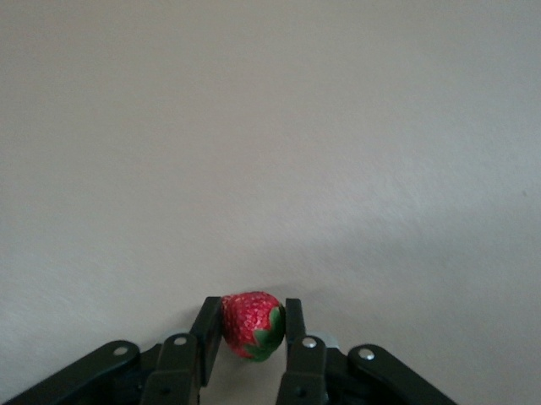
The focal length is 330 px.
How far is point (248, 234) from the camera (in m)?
0.190
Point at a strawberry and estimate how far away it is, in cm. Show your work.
Pixel: (252, 326)
Edges: (252, 292), (254, 360)
Apparent size = √((254 - 252)² + (360 - 292)²) = 68 px
Real size ≈ 3.0 cm
Distance = focal length · real size / apparent size = 330 · 3.0 / 68 = 14.6 cm
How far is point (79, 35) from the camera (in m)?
0.206
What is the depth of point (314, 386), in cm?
8.8
